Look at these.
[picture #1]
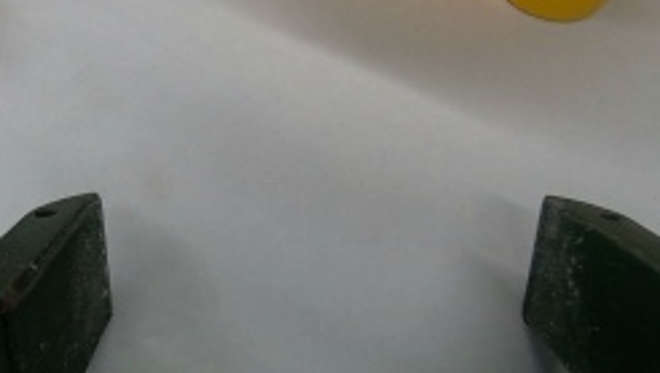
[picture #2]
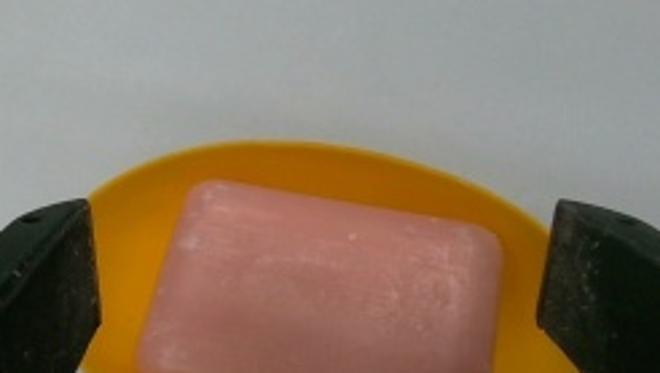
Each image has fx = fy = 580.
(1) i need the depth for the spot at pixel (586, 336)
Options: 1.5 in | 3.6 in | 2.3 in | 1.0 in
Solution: 3.6 in
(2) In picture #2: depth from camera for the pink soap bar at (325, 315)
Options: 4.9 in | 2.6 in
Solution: 4.9 in
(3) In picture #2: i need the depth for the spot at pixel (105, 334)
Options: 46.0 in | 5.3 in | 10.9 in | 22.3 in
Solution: 5.3 in
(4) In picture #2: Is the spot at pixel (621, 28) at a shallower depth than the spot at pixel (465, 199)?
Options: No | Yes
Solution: No
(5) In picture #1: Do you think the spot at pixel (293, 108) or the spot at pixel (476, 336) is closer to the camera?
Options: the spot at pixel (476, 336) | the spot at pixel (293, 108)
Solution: the spot at pixel (476, 336)
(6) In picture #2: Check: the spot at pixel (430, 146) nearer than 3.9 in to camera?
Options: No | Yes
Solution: No
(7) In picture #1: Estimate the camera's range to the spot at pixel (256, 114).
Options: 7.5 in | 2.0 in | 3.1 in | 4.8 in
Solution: 4.8 in
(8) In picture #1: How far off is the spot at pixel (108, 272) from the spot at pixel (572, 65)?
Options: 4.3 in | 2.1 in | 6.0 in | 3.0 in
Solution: 4.3 in
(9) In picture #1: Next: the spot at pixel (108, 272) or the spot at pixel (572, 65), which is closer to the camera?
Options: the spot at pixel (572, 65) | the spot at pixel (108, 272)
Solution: the spot at pixel (108, 272)
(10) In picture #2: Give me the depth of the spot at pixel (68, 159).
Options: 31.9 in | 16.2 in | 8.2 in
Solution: 8.2 in
